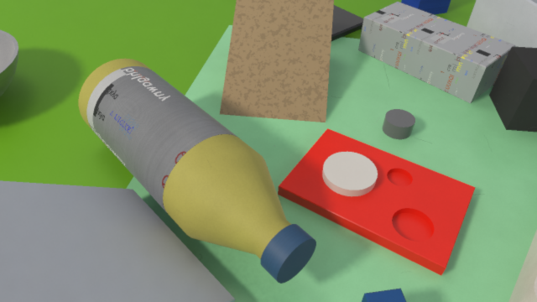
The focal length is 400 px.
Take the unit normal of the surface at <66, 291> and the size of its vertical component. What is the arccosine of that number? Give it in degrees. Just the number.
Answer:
41
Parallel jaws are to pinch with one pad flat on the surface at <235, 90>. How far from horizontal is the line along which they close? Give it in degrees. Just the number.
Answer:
60
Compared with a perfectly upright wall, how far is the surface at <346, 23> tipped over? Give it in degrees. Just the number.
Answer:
89
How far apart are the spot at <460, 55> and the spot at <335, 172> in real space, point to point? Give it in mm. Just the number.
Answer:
178
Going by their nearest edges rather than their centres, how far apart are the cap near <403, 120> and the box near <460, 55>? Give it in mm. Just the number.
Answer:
72
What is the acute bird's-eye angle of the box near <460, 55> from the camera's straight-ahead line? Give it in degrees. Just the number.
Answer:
43
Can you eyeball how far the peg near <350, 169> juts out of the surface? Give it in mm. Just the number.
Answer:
7
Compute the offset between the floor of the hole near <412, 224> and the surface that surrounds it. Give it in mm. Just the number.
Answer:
5
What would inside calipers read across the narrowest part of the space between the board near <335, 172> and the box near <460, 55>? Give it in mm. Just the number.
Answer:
116
